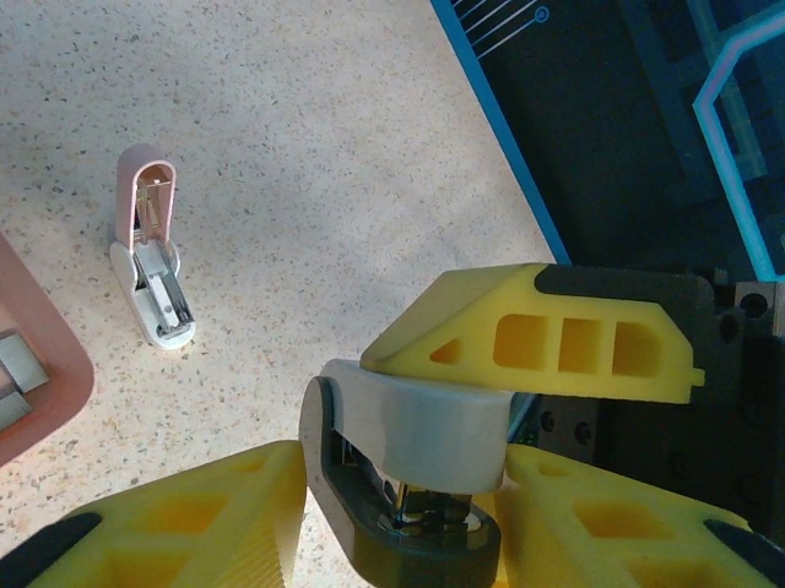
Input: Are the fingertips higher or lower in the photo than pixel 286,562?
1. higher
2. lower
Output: 1
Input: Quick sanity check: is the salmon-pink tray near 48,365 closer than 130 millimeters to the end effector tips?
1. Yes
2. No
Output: 2
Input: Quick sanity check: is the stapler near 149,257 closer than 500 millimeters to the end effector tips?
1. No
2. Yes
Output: 2
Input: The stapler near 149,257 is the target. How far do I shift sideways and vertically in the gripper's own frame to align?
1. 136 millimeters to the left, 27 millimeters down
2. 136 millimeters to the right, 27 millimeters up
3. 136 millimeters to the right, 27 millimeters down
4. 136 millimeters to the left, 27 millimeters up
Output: 1
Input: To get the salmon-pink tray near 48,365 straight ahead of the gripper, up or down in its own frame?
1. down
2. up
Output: 1
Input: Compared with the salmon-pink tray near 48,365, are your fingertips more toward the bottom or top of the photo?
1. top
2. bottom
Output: 2
